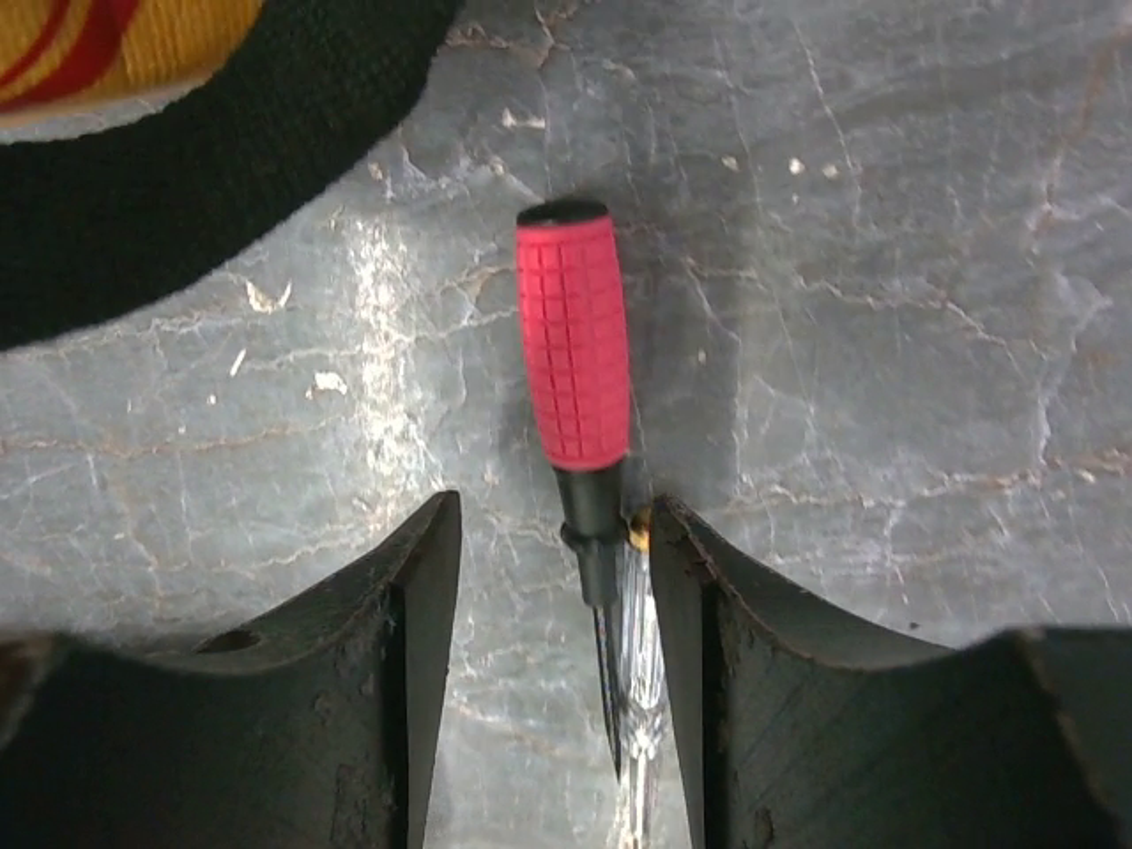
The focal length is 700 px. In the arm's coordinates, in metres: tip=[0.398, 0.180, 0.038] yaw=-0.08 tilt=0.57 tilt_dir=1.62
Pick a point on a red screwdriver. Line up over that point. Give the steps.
Red screwdriver: pixel (572, 299)
Where the gripper would land: (556, 491)
Offset right in the picture: about 0.004 m
Offset up in the picture: about 0.044 m
Picture right, in the arm's axes = (cos(yaw), sin(yaw)) = (cos(-0.08), sin(-0.08)) = (0.997, -0.080)
Picture up, in the arm's axes = (-sin(yaw), cos(yaw)) = (0.080, 0.997)
Move = offset right * picture right + offset up * picture up = 0.004 * (0.997, -0.080) + 0.044 * (0.080, 0.997) = (0.008, 0.044) m
New position = tip + move = (0.398, 0.180) + (0.008, 0.044) = (0.406, 0.224) m
Length of the move = sqrt(0.008^2 + 0.044^2) = 0.045 m
Lined up to begin with (within 0.02 m)? 0.045 >= 0.02, so no
